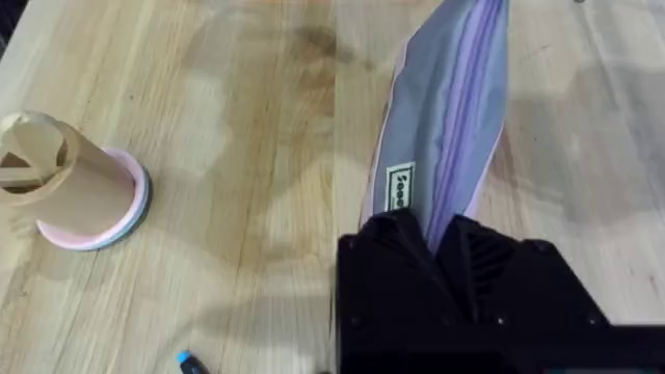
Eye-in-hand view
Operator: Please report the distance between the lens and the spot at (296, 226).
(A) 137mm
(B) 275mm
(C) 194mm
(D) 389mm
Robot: B
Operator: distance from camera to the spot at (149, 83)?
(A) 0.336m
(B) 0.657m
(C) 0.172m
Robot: A
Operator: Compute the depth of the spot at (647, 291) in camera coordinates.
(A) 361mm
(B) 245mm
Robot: B
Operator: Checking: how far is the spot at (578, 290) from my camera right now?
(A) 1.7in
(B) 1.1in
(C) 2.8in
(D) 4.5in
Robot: D
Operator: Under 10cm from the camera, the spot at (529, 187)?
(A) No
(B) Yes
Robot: A
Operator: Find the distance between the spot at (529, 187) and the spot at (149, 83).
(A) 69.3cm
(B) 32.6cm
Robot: B
